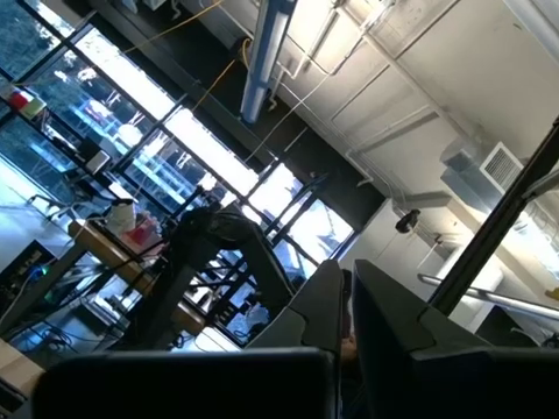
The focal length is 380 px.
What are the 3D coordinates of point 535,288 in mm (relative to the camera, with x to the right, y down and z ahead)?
(2855, 879, 3945)

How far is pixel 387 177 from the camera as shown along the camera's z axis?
5007 mm

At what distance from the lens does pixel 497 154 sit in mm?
2776

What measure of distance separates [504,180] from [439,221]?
201.0 cm

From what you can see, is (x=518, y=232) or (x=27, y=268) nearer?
(x=27, y=268)

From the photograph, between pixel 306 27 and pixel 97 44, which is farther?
pixel 97 44

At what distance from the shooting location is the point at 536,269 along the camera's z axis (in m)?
3.803

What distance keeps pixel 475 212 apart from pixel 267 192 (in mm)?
2488

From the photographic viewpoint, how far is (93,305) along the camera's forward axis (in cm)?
280.6

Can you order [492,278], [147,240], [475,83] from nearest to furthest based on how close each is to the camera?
[147,240]
[475,83]
[492,278]

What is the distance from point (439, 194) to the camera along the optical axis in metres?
4.364

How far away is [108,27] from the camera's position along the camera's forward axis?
4.543 m

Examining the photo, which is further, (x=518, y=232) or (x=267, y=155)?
(x=267, y=155)

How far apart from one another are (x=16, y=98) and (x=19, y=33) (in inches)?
41.25

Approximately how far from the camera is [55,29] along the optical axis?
4415 mm

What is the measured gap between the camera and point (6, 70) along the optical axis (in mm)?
4264

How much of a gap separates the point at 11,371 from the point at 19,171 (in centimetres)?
407.0

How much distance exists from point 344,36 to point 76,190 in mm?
3109

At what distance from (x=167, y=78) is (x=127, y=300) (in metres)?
2.741

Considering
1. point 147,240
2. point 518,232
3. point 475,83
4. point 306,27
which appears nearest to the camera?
point 147,240

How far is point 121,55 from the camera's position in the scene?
4545mm

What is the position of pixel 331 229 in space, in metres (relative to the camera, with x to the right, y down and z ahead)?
(0.723, 0.281, 5.176)

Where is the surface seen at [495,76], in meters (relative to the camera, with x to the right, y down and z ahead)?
(1.513, -0.936, 2.512)
